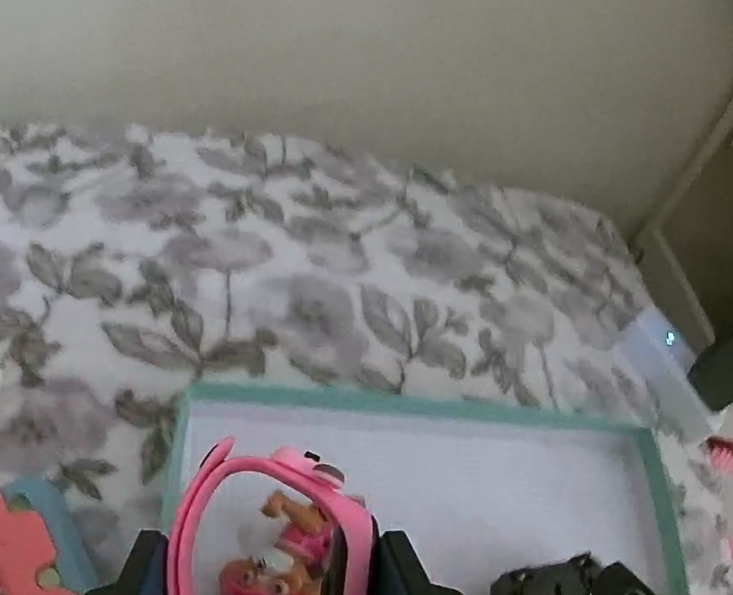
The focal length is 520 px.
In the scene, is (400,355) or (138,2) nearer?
(400,355)

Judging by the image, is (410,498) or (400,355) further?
(400,355)

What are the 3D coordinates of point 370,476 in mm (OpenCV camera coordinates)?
(3, 90, 252)

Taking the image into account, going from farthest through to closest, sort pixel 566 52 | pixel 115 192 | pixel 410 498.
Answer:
pixel 566 52 → pixel 115 192 → pixel 410 498

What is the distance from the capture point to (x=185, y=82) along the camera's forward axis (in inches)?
16.91

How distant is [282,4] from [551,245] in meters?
0.317

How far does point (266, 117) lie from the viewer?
0.466 metres

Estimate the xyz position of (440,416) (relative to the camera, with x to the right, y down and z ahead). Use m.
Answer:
(0.040, 0.062, 0.271)

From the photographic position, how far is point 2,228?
29.5 centimetres

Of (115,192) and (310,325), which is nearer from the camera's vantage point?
(310,325)

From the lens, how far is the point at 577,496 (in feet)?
0.937

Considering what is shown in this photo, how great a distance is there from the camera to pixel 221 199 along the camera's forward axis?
1.201 ft

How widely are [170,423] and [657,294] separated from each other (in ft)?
1.863

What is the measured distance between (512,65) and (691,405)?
34.5 cm

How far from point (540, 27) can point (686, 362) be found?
329mm

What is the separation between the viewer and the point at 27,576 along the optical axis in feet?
0.505

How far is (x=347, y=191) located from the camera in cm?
41.3

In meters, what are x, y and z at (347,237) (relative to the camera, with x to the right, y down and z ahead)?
(-0.013, -0.044, 0.374)

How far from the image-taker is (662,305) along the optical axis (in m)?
0.552

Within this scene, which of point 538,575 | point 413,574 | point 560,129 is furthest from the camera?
point 560,129

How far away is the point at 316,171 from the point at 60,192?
20.2 cm

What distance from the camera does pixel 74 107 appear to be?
41.4 centimetres

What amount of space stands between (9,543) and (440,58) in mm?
497
